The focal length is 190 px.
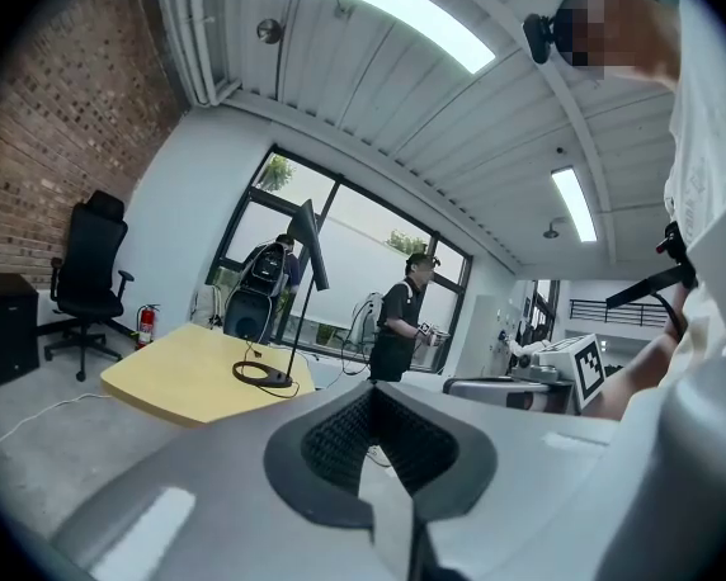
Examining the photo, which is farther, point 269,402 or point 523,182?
point 523,182

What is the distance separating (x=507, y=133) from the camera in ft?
3.812

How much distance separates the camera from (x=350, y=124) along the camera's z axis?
171.5 centimetres

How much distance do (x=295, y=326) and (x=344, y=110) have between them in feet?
7.969

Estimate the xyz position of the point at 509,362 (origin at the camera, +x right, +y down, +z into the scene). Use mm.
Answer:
(2500, 1244, 2682)

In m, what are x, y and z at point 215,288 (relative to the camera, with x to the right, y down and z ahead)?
(-1.432, -0.015, 1.608)

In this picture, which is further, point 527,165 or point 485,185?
point 485,185

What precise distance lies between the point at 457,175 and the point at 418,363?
2.763m

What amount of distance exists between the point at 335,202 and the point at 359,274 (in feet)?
3.197

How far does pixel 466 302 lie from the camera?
9.956 feet

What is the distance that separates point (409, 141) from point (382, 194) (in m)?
0.804

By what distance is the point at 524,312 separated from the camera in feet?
11.871

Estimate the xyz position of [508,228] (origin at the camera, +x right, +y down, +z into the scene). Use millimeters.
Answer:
(2235, -952, 2440)

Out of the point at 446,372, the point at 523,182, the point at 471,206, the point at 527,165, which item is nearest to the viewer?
the point at 527,165

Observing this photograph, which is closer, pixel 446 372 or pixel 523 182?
pixel 523 182

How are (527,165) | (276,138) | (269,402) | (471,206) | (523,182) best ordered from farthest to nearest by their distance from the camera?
(471,206), (276,138), (523,182), (527,165), (269,402)

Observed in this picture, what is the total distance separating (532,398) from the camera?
135 mm

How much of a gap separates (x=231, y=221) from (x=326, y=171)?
1291 mm

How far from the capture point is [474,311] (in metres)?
2.777

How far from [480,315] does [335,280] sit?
2.218m

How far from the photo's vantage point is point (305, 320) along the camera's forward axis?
2.226 metres

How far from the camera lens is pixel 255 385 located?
536mm

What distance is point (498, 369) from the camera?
2520 millimetres
